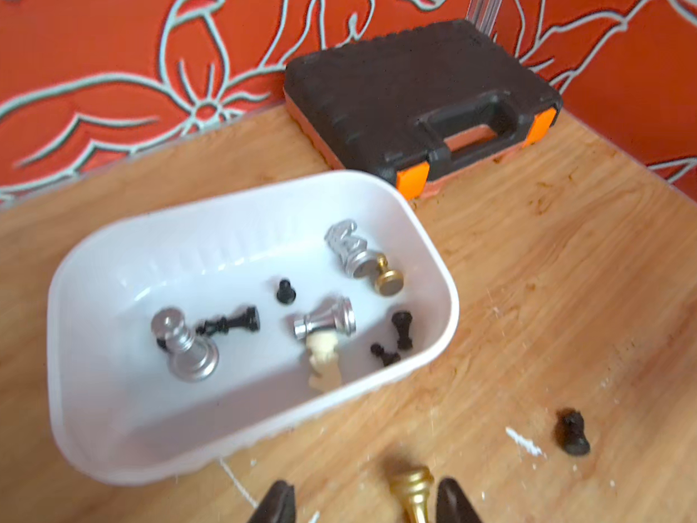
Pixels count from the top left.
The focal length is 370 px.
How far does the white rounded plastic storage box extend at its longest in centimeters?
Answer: 24.7
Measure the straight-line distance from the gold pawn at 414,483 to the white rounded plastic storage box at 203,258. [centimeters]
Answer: 22.2
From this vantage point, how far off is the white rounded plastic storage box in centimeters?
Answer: 30.2
